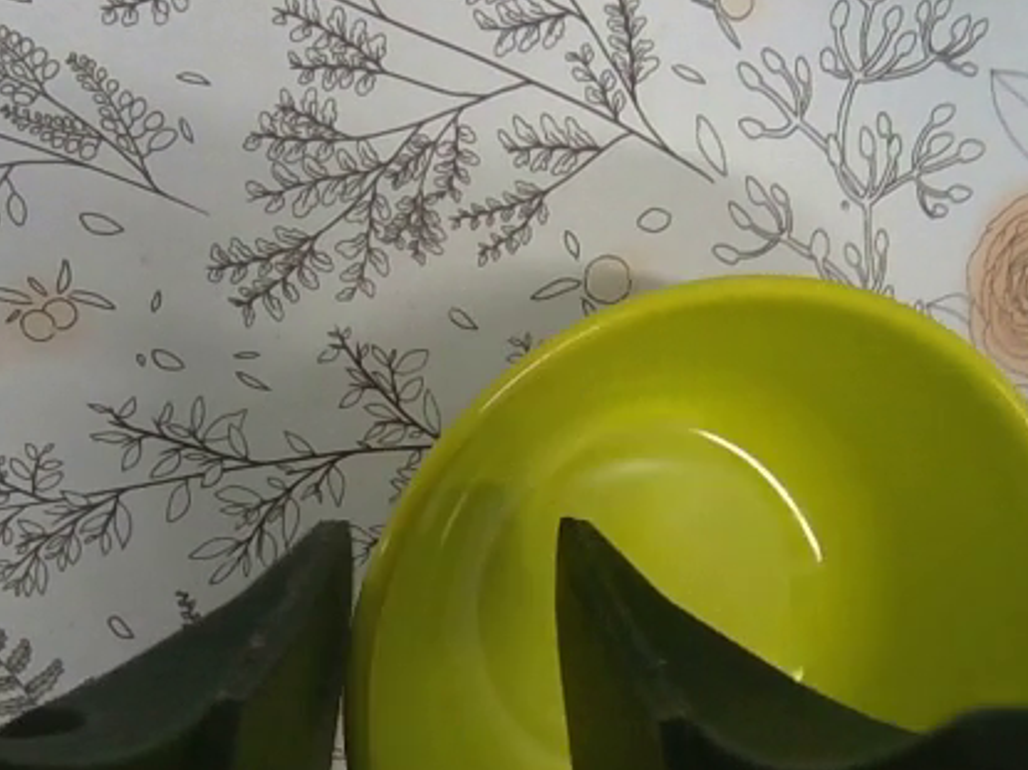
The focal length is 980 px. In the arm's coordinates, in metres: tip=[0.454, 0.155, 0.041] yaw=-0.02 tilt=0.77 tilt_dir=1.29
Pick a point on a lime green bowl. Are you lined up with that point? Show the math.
Lime green bowl: at (816, 469)
Going straight down, the gripper lands at: (450, 541)
Error right in the image ~ 0.065 m
Error up in the image ~ 0.007 m
Image right, in the arm's axes = (cos(yaw), sin(yaw)) = (cos(-0.02), sin(-0.02)) = (1.000, -0.020)
Image up, in the arm's axes = (-sin(yaw), cos(yaw)) = (0.020, 1.000)
Move = error right * image right + error up * image up = 0.065 * (1.000, -0.020) + 0.007 * (0.020, 1.000) = (0.065, 0.006) m
New position = tip + move = (0.454, 0.155) + (0.065, 0.006) = (0.519, 0.161) m
Length of the move = sqrt(0.065**2 + 0.006**2) = 0.065 m
Lined up (within 0.02 m)? 0.065 >= 0.02, so no
